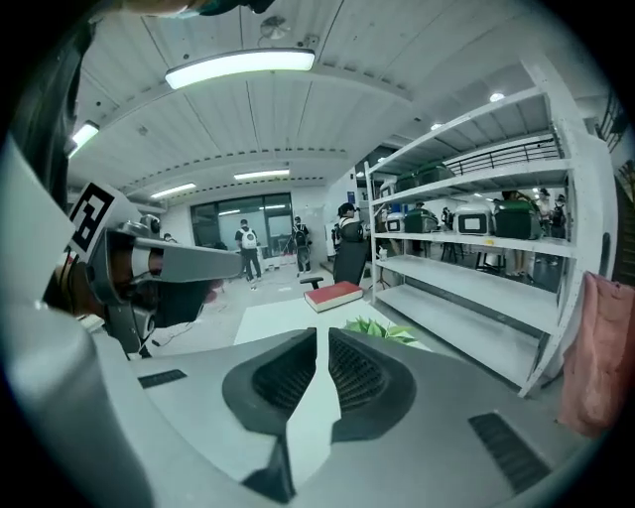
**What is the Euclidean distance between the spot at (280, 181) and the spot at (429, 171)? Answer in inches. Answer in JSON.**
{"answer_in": 175}

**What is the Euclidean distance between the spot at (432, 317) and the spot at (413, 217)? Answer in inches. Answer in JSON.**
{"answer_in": 43}

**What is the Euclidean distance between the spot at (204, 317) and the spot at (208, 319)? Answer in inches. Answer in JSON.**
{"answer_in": 6}

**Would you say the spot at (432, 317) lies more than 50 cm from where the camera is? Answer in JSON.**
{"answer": true}

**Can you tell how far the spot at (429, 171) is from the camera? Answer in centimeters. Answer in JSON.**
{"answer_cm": 106}

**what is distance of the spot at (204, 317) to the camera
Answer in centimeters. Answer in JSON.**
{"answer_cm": 201}

